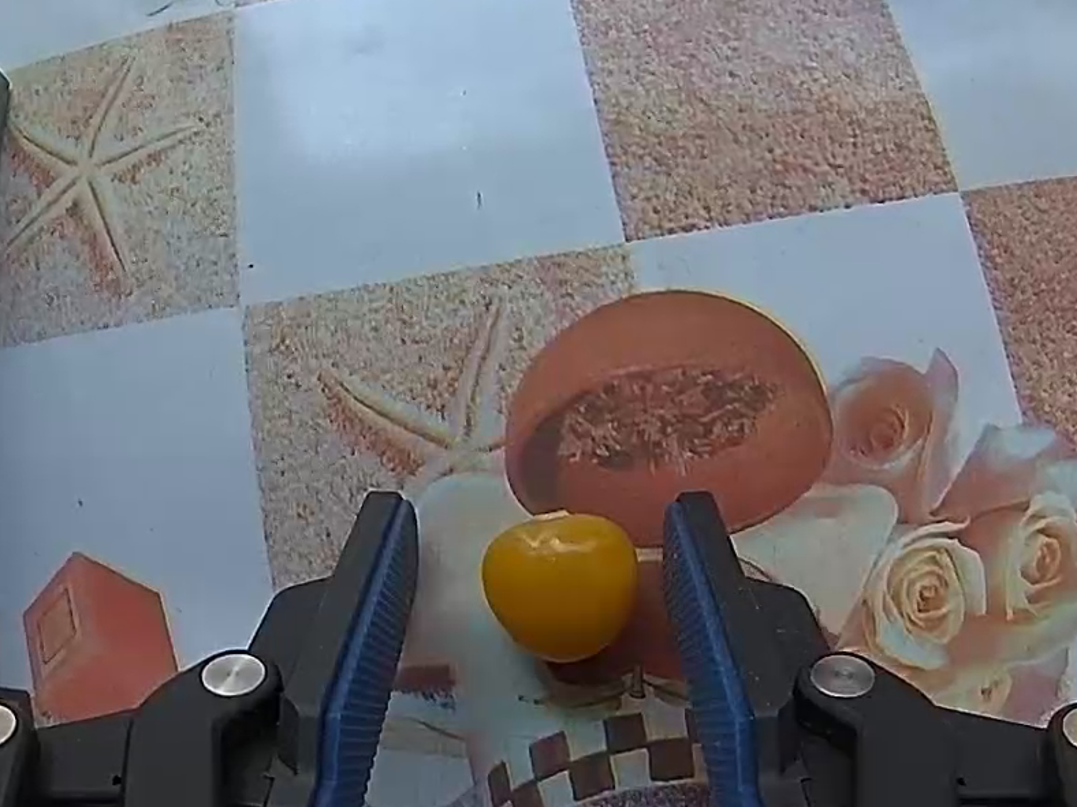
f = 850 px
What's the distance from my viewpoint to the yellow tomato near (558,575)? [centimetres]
roughly 11.0 cm
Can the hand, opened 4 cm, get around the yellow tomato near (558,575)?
yes
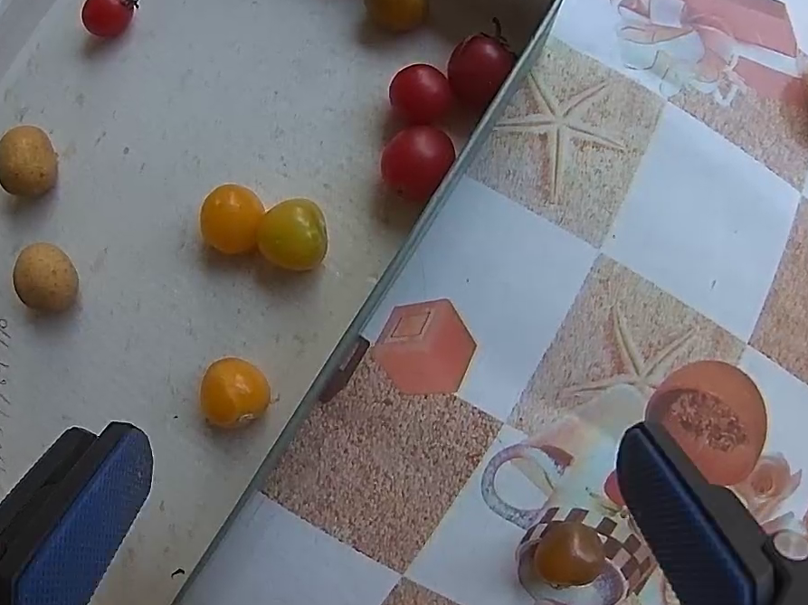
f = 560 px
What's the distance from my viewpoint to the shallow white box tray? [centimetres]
roughly 19.0 cm
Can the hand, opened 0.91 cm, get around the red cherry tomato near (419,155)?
no
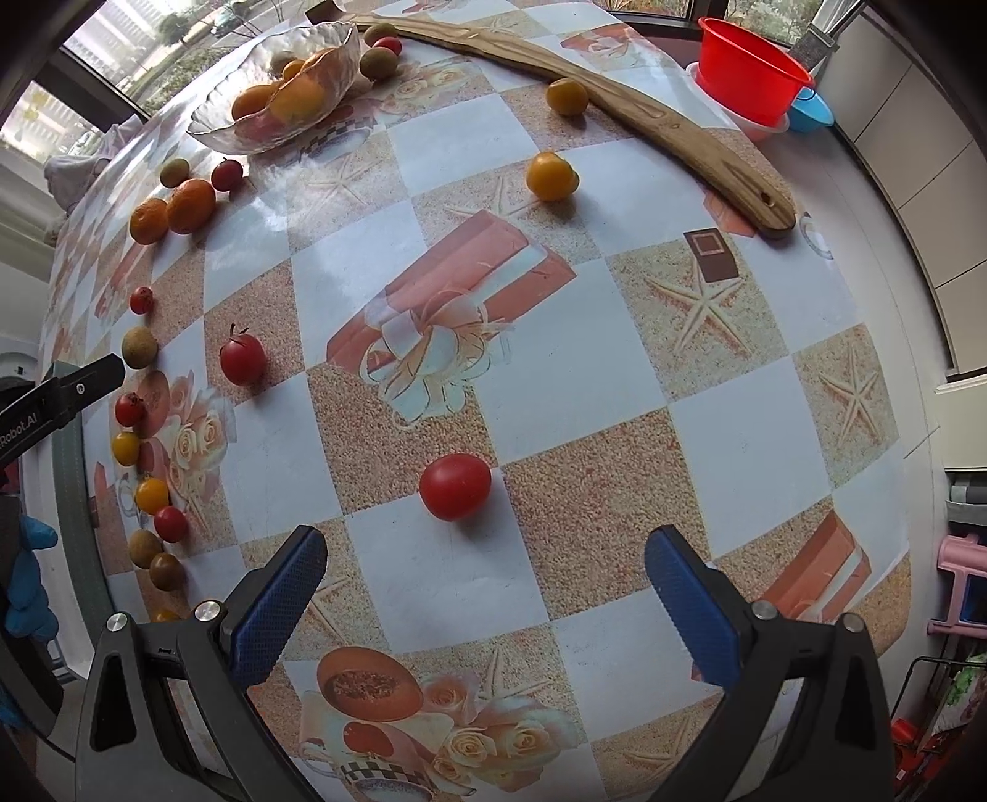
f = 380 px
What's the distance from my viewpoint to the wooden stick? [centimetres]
roughly 12.8 cm
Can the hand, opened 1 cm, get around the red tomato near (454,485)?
no
